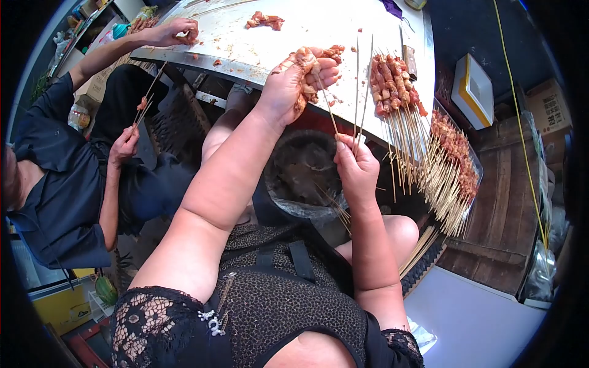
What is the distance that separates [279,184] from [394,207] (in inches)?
22.44

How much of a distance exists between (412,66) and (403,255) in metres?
0.434

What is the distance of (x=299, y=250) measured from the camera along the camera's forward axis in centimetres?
35.2

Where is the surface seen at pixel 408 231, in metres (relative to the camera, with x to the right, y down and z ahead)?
(0.263, 0.120, 0.356)

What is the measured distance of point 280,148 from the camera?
22.26 inches

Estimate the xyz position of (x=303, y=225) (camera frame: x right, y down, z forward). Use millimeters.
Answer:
(30, 126, 485)

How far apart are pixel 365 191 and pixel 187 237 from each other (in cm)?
27.0

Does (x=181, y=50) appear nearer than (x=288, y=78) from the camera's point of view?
No

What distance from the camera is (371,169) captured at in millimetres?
280

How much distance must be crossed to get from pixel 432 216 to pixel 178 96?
1.099 m

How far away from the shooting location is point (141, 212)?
0.359 m

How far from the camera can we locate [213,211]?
25.7cm

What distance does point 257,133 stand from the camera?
10.22 inches

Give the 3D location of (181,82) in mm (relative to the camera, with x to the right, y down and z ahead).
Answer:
(-441, -383, 587)

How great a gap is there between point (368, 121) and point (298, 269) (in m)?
0.307

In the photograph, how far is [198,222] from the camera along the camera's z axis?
24.1 centimetres

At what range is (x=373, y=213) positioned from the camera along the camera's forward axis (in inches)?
11.53

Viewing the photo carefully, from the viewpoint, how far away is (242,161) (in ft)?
0.867

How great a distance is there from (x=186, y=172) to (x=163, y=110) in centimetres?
45.4
